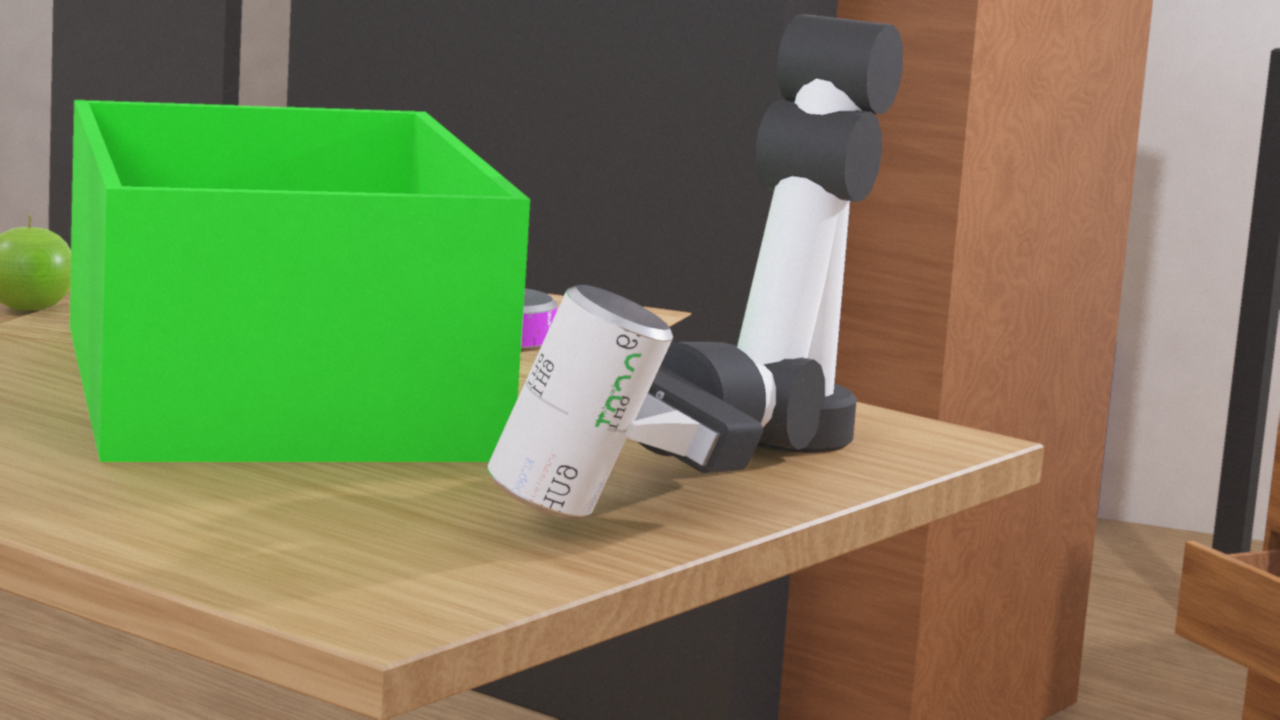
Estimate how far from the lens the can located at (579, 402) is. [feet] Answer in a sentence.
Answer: From where the picture was taken, the can located at (579, 402) is about 5.0 feet away.
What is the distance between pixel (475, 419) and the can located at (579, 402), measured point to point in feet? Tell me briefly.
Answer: Straight-line distance, pixel (475, 419) to the can located at (579, 402): 0.7 feet.
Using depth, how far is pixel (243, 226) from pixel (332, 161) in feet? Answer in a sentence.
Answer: The estimated distance from pixel (332, 161) to pixel (243, 226) is 1.3 feet.
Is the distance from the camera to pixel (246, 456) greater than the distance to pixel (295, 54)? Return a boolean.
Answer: False
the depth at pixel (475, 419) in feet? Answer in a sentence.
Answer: The picture puts pixel (475, 419) at a depth of 5.7 feet.
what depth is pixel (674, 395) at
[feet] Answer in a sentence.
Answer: The z-distance from the camera to pixel (674, 395) is 5.3 feet.
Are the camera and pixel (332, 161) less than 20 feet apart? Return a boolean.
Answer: True
